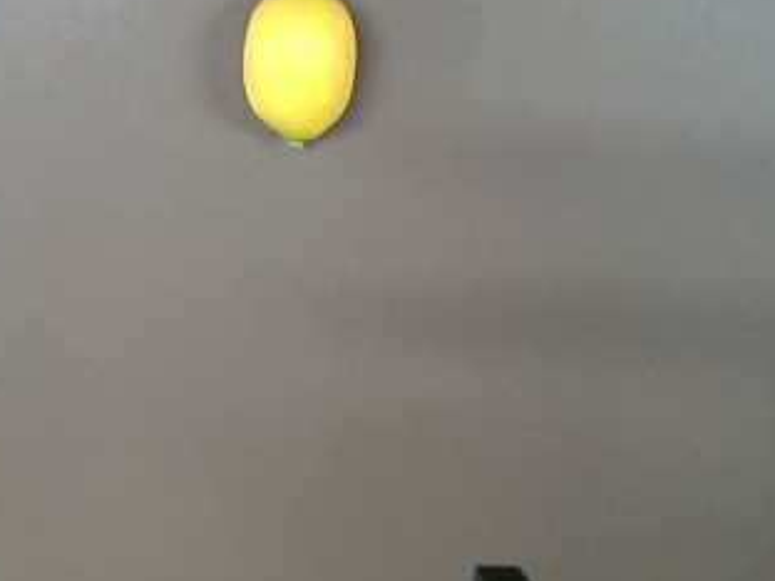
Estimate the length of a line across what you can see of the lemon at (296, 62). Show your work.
Real span ≈ 6.1 cm
Edge pixels: (244, 62), (356, 62)
Apparent span = 356 - 244 = 112 px
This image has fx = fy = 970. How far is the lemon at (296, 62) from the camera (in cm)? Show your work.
Depth = focal length * real span / apparent span = 970 * 6.1 / 112 = 52.8 cm
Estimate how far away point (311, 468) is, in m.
0.631
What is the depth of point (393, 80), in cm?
57.3
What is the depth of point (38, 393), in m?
0.624
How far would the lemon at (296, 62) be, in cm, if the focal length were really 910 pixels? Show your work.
Depth = focal length * real span / apparent span = 910 * 6.1 / 112 = 49.6 cm
